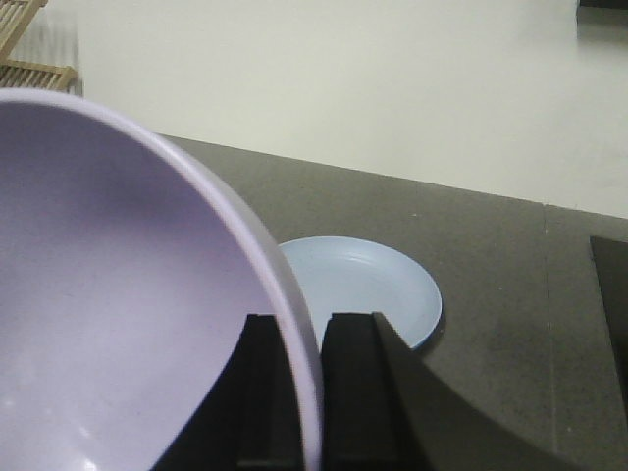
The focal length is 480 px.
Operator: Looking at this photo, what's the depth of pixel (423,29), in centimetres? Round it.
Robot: 79 cm.
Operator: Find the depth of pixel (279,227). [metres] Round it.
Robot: 0.72 m.
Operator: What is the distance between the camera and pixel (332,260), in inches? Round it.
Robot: 24 in.
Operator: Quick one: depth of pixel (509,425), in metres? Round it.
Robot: 0.41 m.
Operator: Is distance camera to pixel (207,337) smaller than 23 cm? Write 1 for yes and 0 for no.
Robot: 1
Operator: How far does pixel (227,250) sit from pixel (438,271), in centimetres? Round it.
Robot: 53 cm.
